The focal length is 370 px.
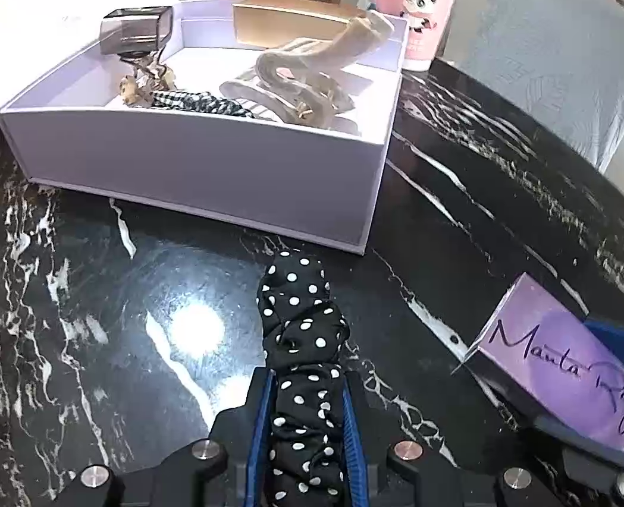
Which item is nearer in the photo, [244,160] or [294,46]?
[244,160]

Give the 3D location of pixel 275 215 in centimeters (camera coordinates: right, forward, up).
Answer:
(-1.6, 16.3, 1.7)

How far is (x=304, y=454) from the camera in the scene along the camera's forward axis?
0.10 m

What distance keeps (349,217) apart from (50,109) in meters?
0.16

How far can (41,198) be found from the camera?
182 millimetres

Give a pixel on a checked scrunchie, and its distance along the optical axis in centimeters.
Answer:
(197, 103), 19.1 centimeters

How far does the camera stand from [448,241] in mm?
177

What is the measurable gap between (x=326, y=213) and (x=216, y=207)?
0.05m

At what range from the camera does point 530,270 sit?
0.560ft

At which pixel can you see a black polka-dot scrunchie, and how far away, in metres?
[301,360], 0.112 metres

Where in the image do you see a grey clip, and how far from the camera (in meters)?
[135,30], 0.191 meters

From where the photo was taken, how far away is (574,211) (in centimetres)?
20.8

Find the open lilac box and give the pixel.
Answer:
(197, 164)

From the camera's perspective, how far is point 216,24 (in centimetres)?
29.7

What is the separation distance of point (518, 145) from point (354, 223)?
0.19 meters

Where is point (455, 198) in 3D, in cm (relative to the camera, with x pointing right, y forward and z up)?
(8.3, 19.9, 3.3)

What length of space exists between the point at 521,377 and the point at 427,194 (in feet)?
0.38

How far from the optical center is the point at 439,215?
0.618 ft

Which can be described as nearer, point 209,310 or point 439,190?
point 209,310

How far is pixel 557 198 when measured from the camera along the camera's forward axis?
214 mm

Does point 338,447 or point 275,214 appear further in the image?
point 275,214
